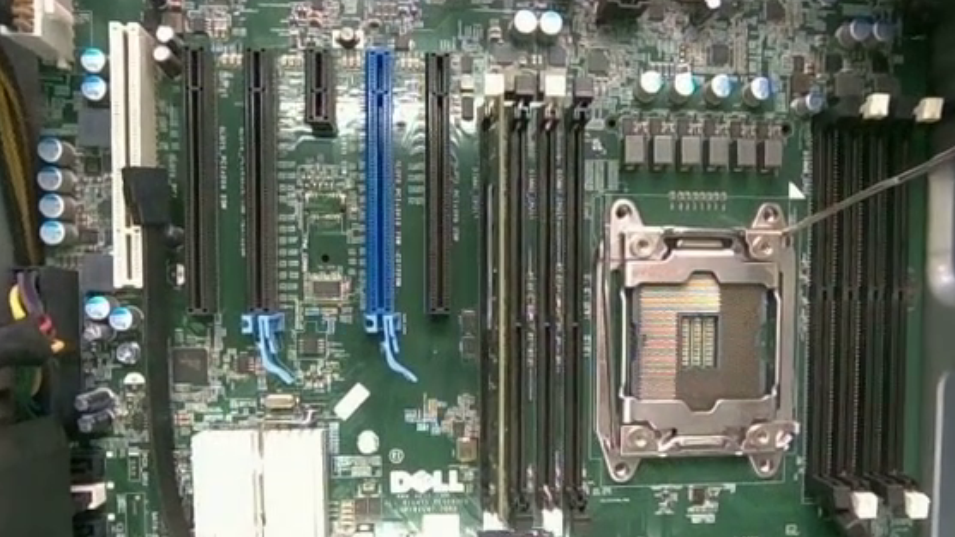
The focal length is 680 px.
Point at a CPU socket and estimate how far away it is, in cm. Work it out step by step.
Location: (693, 338)
Endpoints: (695, 228), (697, 456)
Apparent size = sqrt((697 - 695)^2 + (456 - 228)^2) = 228 px
True size: about 8.3 cm
Distance from the camera = focal length * true size / apparent size = 680 * 8.3 / 228 = 24.8 cm
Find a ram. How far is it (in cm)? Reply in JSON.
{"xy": [498, 306], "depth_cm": 23.8}
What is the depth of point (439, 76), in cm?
23.3
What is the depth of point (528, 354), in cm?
24.3
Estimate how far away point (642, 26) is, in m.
0.244
